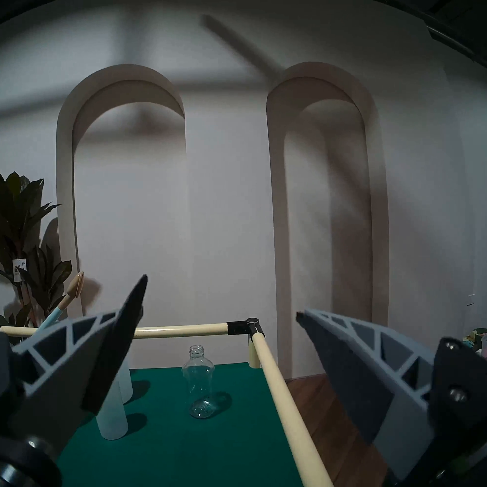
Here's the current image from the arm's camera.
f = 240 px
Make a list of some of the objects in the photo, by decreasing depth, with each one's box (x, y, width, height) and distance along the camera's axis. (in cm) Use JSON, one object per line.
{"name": "white plastic bottle", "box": [116, 355, 17, 49], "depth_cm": 46.7}
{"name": "clear glass bottle", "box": [182, 345, 35, 74], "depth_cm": 42.4}

